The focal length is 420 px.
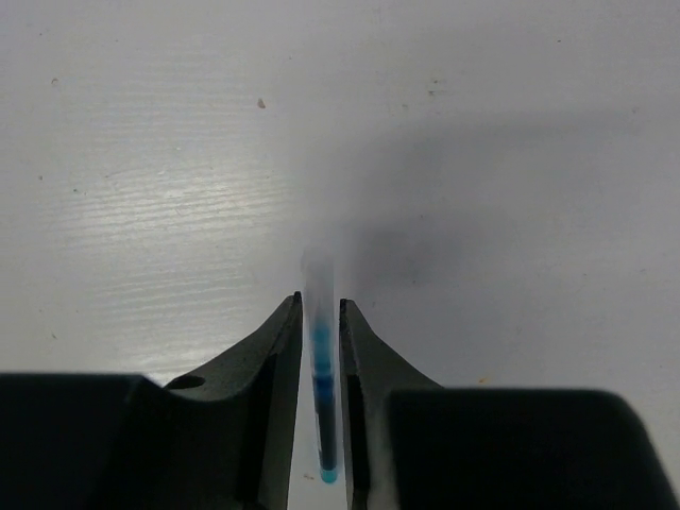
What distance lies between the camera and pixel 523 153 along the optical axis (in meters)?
0.204

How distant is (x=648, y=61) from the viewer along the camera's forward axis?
202 mm

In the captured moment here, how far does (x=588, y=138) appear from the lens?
0.205m

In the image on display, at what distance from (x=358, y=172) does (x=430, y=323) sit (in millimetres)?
85

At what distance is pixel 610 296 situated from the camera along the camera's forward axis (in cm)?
21.9

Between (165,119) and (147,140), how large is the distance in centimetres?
1.3

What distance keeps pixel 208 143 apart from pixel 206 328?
3.51 inches

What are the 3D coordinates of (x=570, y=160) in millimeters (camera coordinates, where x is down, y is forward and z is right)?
(-48, 206, 116)

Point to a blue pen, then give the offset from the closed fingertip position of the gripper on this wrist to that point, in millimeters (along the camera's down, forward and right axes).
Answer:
(322,372), offset (41, 64, -2)

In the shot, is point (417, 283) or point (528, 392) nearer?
point (528, 392)

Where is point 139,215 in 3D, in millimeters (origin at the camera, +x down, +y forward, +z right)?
(-20, 195, -94)

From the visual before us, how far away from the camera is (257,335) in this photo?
0.109m

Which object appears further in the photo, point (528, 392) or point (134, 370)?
point (134, 370)

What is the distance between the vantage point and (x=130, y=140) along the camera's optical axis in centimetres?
19.0

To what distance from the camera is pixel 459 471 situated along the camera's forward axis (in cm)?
3.1

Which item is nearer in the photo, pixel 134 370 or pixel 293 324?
pixel 293 324

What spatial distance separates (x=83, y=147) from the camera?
188 millimetres

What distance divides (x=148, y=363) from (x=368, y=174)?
0.471 feet
